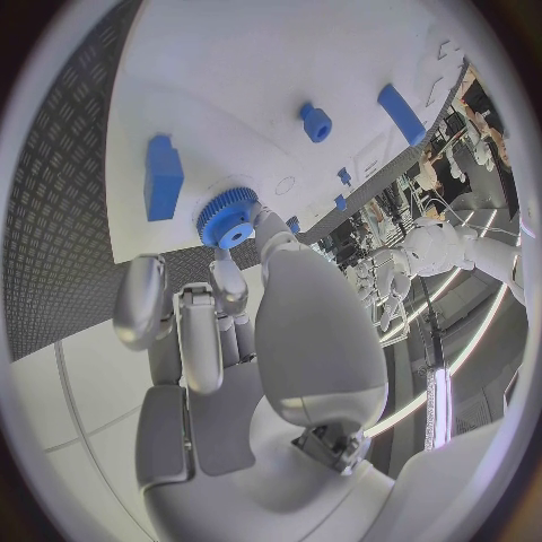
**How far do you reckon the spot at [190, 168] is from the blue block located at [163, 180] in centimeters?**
3.6 cm

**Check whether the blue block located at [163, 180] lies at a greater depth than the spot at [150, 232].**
no

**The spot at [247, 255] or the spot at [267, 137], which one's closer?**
the spot at [267, 137]

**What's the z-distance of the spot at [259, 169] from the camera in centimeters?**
10.6 cm

